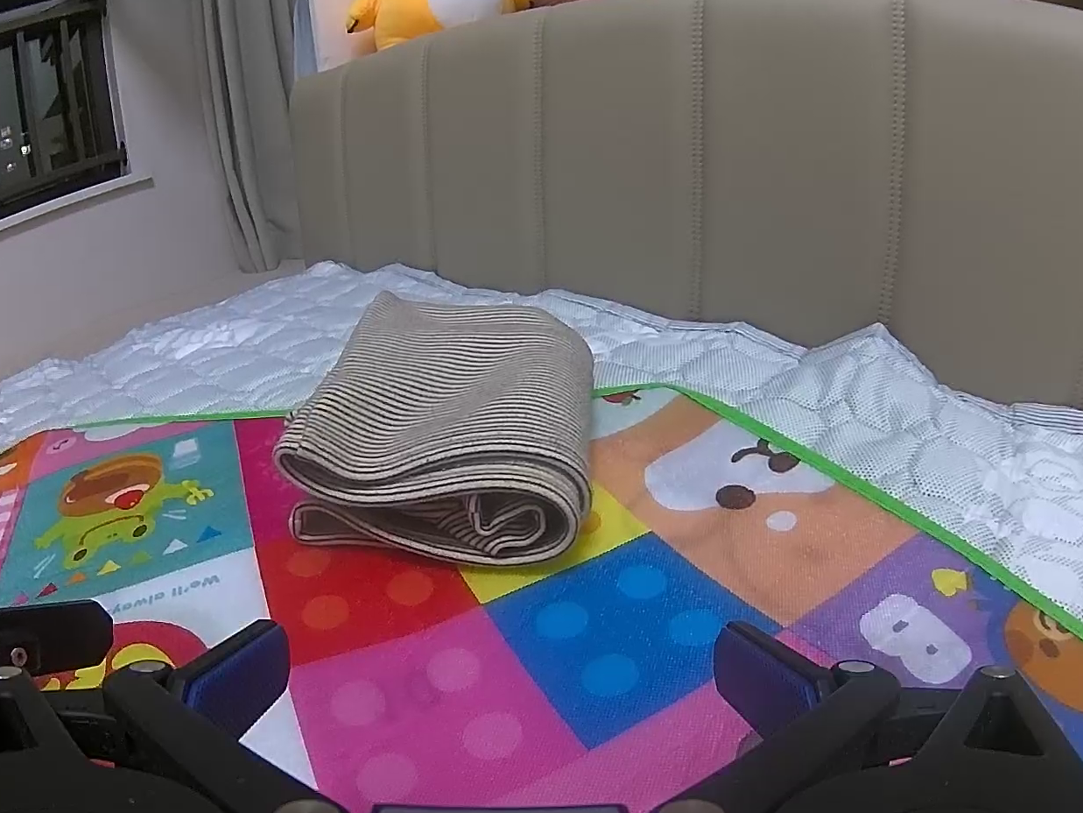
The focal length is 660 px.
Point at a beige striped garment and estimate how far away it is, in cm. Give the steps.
Position in the image: (443, 448)
Edges: (290, 414), (589, 444)
Apparent size = √((589 − 290)² + (444 − 414)²) = 301 px
True size ≈ 14.8 cm
Depth = focal length × true size ÷ apparent size = 660 × 14.8 ÷ 301 = 32.5 cm
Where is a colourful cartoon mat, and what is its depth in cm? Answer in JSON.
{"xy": [579, 624], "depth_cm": 27.8}
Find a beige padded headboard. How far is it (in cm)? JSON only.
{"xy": [754, 140], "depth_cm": 47.4}
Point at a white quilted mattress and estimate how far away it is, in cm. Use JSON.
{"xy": [929, 439], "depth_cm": 35.4}
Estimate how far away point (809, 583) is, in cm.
26.6
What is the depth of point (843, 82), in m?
0.398
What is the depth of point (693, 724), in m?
0.219
